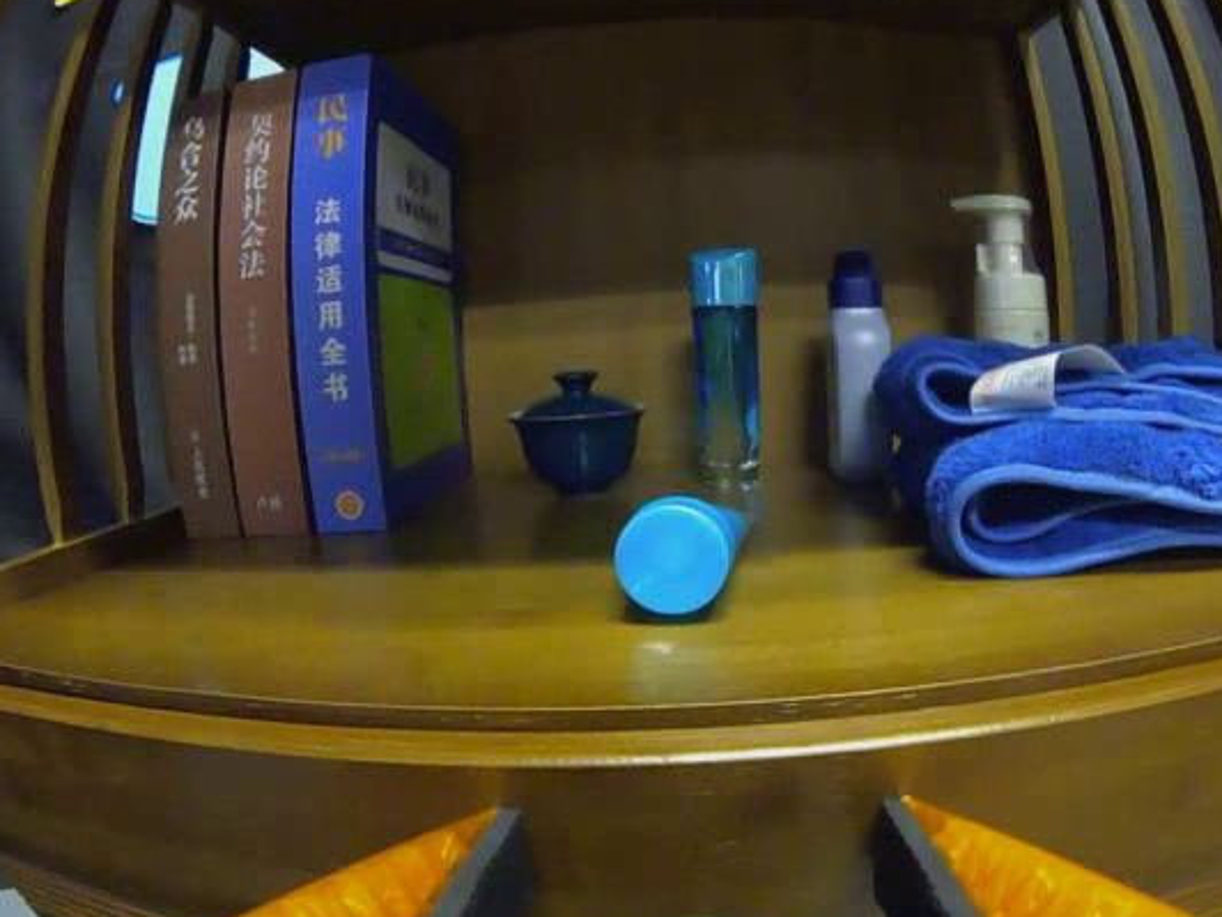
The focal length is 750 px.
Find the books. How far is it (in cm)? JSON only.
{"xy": [311, 322], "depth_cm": 30.6}
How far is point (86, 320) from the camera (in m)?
0.257
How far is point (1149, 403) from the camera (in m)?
0.210
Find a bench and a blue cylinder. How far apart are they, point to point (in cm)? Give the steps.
Bench: pixel (311, 635), depth ≈ 19.1 cm
Blue cylinder: pixel (683, 555), depth ≈ 19.7 cm
Offset in the image plane ≈ 10.9 cm
Depth offset = 19.7 - 19.1 = 0.6 cm
Total distance = √(offset in the image plane² + depth offset²) = √(10.9² + 0.6²) = 10.9 cm
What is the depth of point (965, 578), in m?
0.220
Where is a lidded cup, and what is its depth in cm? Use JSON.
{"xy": [577, 428], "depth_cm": 36.5}
